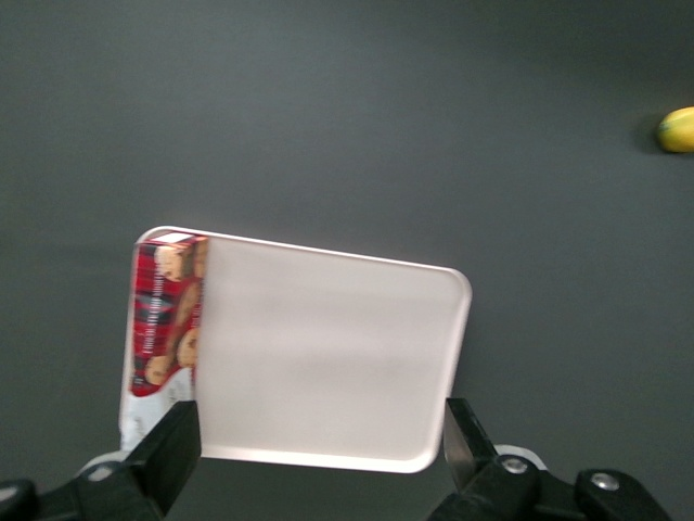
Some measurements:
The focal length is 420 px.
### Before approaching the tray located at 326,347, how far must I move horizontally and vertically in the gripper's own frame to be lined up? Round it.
Left 1 centimetre / down 9 centimetres.

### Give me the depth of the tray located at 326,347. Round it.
48 centimetres.

